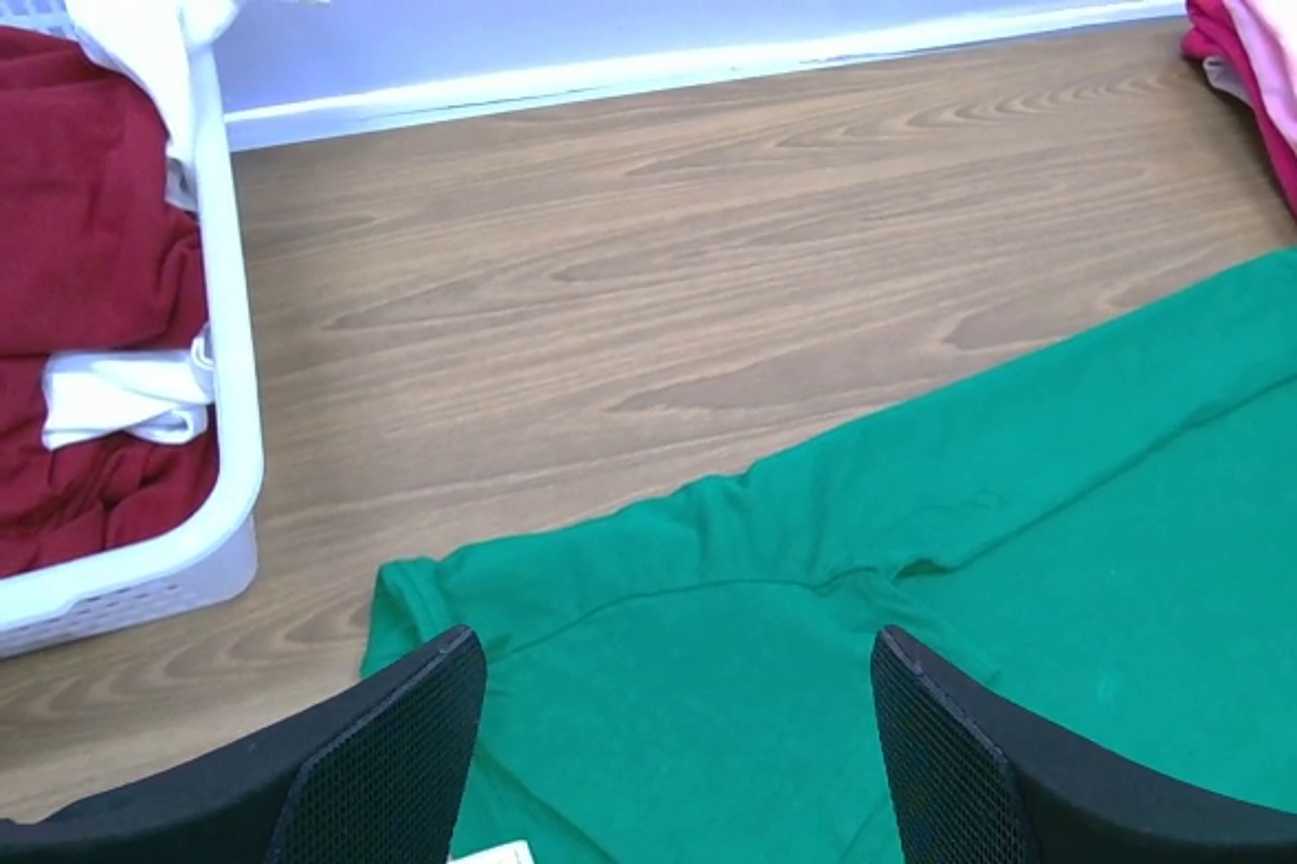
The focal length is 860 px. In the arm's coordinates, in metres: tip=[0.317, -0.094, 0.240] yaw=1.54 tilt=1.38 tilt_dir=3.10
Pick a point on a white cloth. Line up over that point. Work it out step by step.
White cloth: pixel (139, 38)
Spot straight below the gripper: (654, 853)
Offset right in the picture ~ -0.226 m
Offset up in the picture ~ 0.297 m
Picture right, in the arm's axes = (cos(yaw), sin(yaw)) = (cos(1.54), sin(1.54)) = (0.031, 1.000)
Picture up, in the arm's axes = (-sin(yaw), cos(yaw)) = (-1.000, 0.031)
Move = offset right * picture right + offset up * picture up = -0.226 * (0.031, 1.000) + 0.297 * (-1.000, 0.031) = (-0.304, -0.217) m
Target = tip + move = (0.317, -0.094) + (-0.304, -0.217) = (0.013, -0.311) m
Length of the move = sqrt((-0.304)**2 + (-0.217)**2) = 0.374 m
Lined up before the move (within 0.02 m)? 0.374 >= 0.02, so no
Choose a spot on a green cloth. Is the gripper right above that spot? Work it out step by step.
Green cloth: pixel (1139, 526)
Spot straight below the gripper: (654, 853)
Offset right in the picture ~ 0.236 m
Offset up in the picture ~ 0.156 m
Picture right, in the arm's axes = (cos(yaw), sin(yaw)) = (cos(1.54), sin(1.54)) = (0.031, 1.000)
Picture up, in the arm's axes = (-sin(yaw), cos(yaw)) = (-1.000, 0.031)
Move = offset right * picture right + offset up * picture up = 0.236 * (0.031, 1.000) + 0.156 * (-1.000, 0.031) = (-0.149, 0.241) m
Target = tip + move = (0.317, -0.094) + (-0.149, 0.241) = (0.168, 0.147) m
Length of the move = sqrt((-0.149)**2 + 0.241**2) = 0.283 m
Lined up (within 0.02 m)? 0.283 >= 0.02, so no
